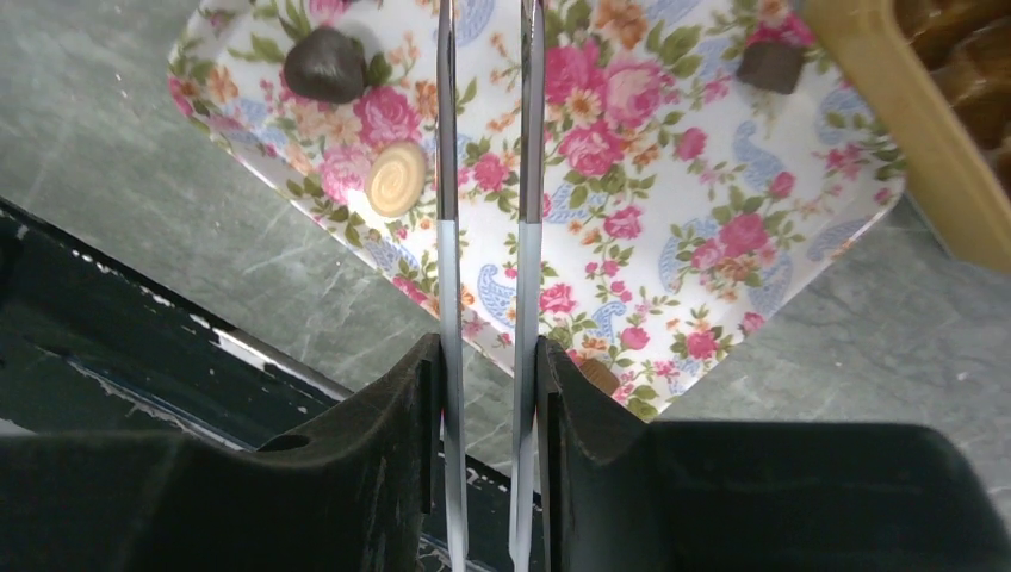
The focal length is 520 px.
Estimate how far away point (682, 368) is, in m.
0.291
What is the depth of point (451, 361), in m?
0.133
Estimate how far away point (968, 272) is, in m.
0.286
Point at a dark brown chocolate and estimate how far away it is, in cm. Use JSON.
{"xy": [770, 68], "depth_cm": 22.6}
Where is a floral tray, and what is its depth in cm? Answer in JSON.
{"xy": [718, 181], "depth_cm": 26.0}
